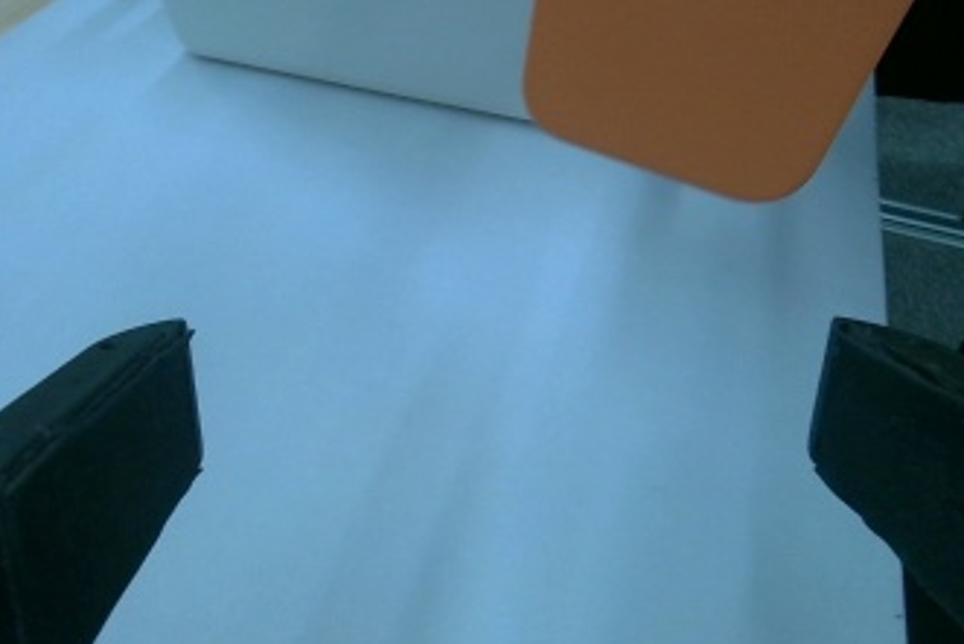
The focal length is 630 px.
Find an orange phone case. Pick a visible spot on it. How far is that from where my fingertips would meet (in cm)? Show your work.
Where the fingertips would meet: pixel (490, 345), depth ≈ 11.4 cm
Orange phone case: pixel (706, 53), depth ≈ 14.1 cm
Ahead = object depth - fingertip depth = 14.1 - 11.4 = 2.7 cm
Right of the fingertips ≈ 5.1 cm
Down from the fingertips ≈ -6.3 cm
Straight-line distance = √(ahead² + right² + down²) = √(2.7² + 5.1² + (-6.3)²) = 8.5 cm
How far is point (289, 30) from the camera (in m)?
0.323
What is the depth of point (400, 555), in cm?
19.3
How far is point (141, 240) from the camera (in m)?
0.278
